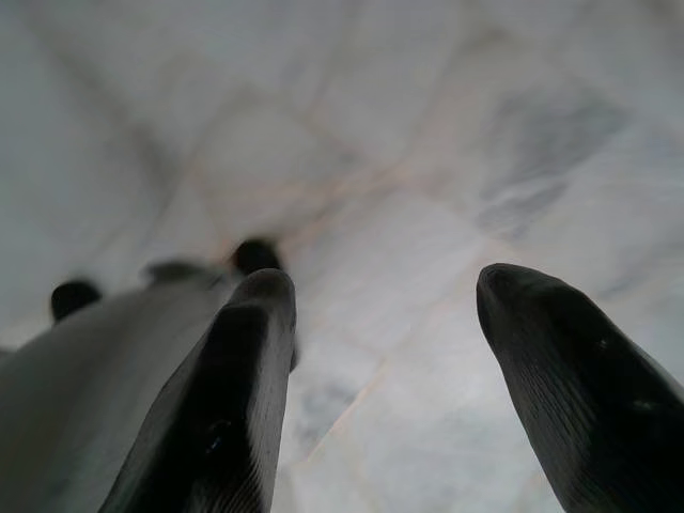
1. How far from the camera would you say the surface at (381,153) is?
The surface at (381,153) sits about 622mm away.
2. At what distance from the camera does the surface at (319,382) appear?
647mm from the camera.
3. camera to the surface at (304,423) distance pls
Roughly 652mm.
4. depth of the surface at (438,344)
Looks like 647mm.
